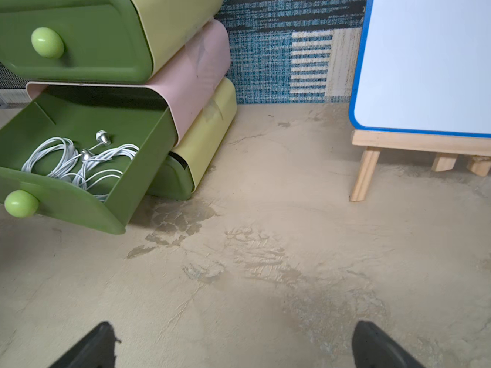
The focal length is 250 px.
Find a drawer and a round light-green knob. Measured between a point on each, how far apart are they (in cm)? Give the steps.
Drawer: pixel (87, 29), depth ≈ 22.1 cm
Round light-green knob: pixel (48, 43), depth ≈ 22.9 cm
Gap in the image plane ≈ 4.2 cm
Depth gap = 22.9 − 22.1 = 0.8 cm
Total distance = √(gap in the image plane² + depth gap²) = √(4.2² + 0.8²) = 4.3 cm
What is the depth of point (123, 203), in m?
0.22
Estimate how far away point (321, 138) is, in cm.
40.9
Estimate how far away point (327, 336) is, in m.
0.22
